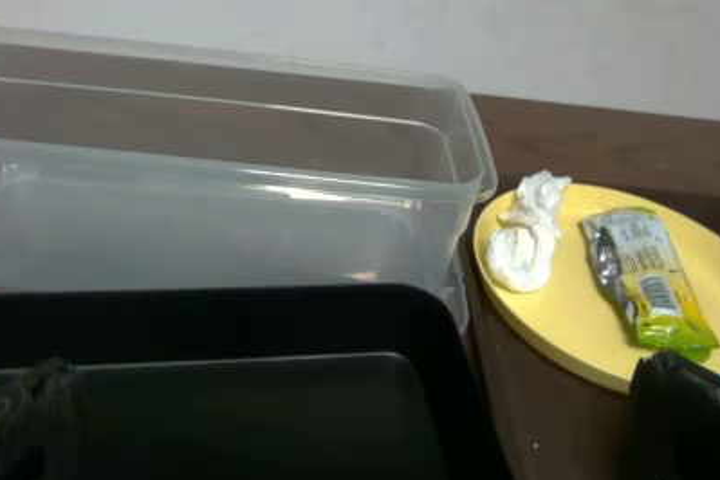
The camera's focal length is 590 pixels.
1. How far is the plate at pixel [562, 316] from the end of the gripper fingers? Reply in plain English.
28.2 centimeters, roughly.
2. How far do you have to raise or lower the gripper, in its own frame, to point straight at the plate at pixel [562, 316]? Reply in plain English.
Move the gripper 15.2 centimeters down.
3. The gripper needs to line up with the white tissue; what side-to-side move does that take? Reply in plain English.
Around 10.3 centimeters right.
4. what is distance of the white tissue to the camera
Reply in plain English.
The camera is 36.5 centimeters from the white tissue.
